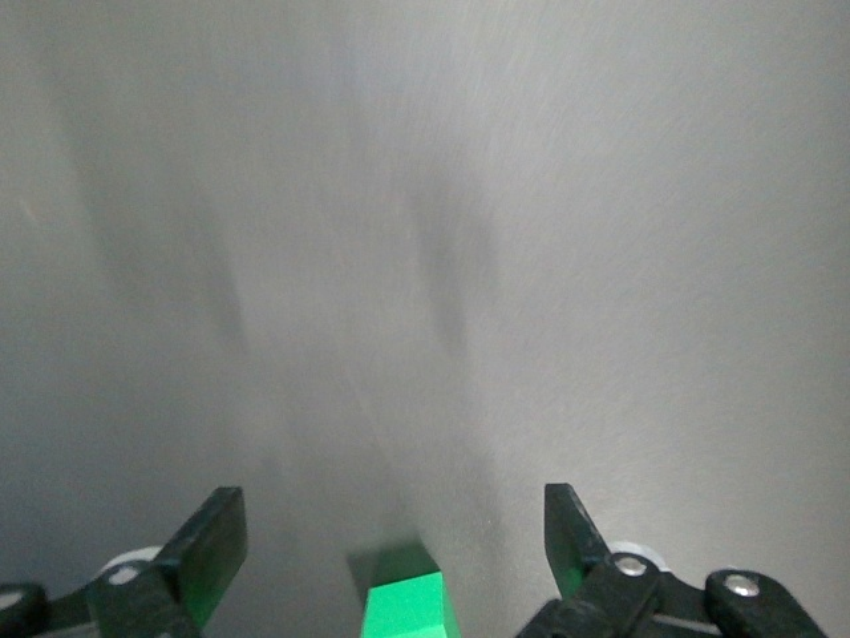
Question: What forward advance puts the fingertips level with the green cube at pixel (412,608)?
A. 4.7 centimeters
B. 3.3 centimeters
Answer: A

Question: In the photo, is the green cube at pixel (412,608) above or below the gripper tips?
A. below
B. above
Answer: A

